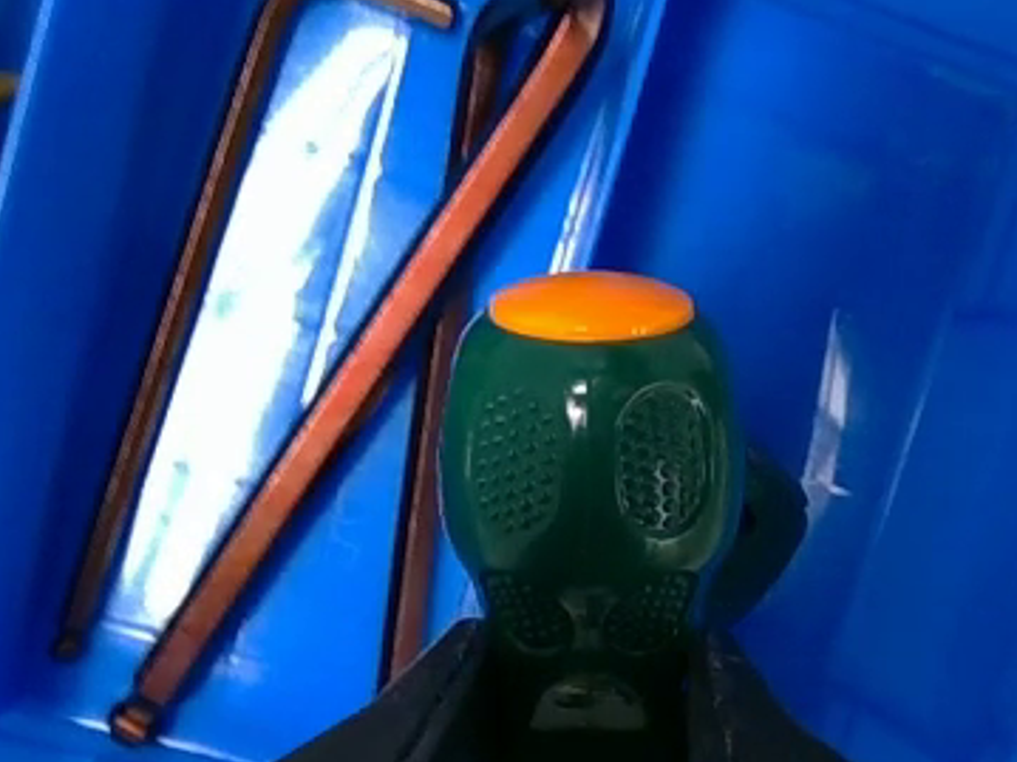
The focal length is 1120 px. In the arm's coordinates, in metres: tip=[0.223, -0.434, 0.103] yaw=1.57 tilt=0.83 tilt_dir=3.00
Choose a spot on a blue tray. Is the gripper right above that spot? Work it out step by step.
Blue tray: pixel (953, 111)
Where the gripper would land: (593, 651)
Offset right in the image ≈ 0.081 m
Offset up in the image ≈ 0.095 m
Image right, in the arm's axes = (cos(yaw), sin(yaw)) = (cos(1.57), sin(1.57)) = (0.001, 1.000)
Image up, in the arm's axes = (-sin(yaw), cos(yaw)) = (-1.000, 0.001)
Move = offset right * image right + offset up * image up = 0.081 * (0.001, 1.000) + 0.095 * (-1.000, 0.001) = (-0.095, 0.081) m
Target = tip + move = (0.223, -0.434) + (-0.095, 0.081) = (0.128, -0.353) m
Length of the move = sqrt((-0.095)^2 + 0.081^2) = 0.125 m
Lined up (within 0.02 m)? 0.125 >= 0.02, so no
